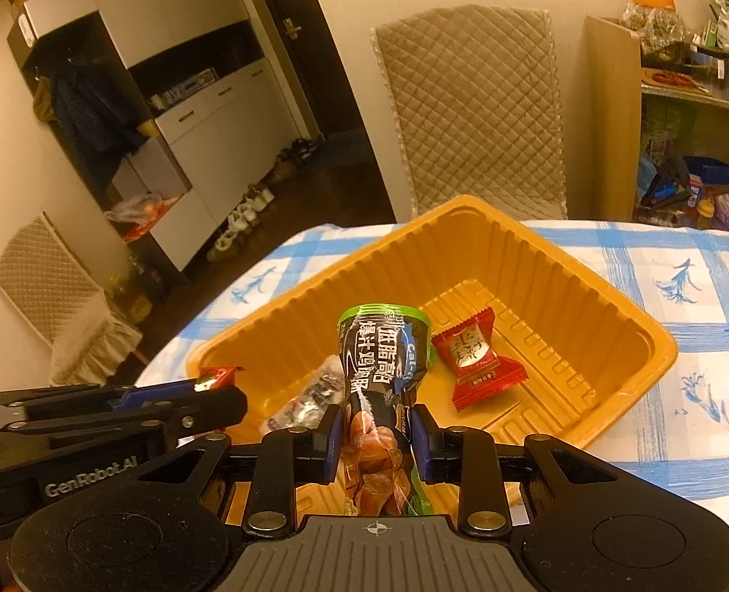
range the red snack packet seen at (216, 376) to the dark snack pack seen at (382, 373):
8 centimetres
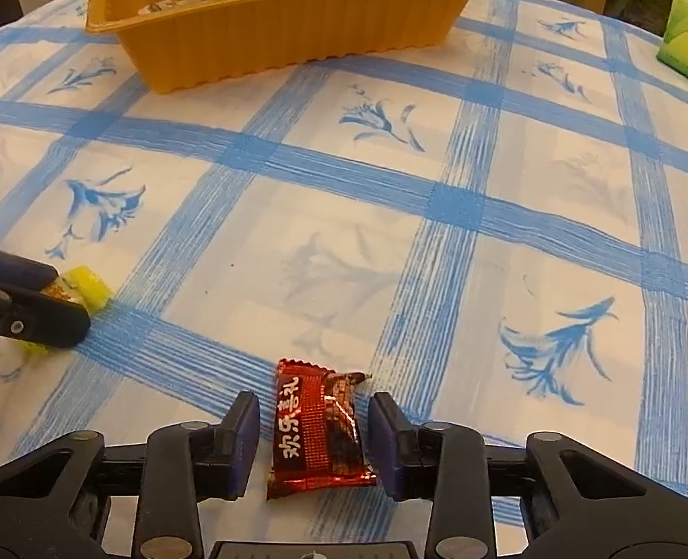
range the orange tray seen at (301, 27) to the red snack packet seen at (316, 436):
25 centimetres
